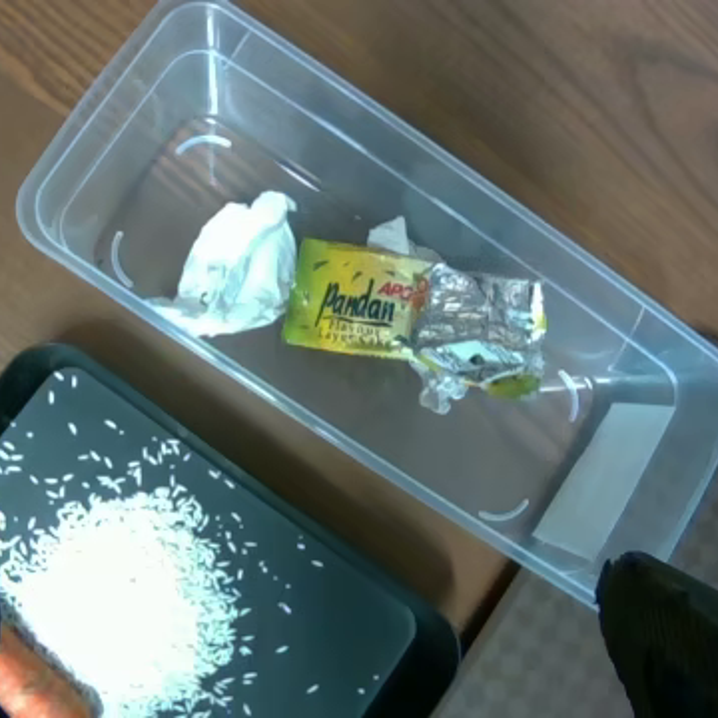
the white tissue at (238, 268) depth along approach from the jaw tips: 24.2 cm
sideways alignment to the white tissue at (238, 268): left by 2.8 cm
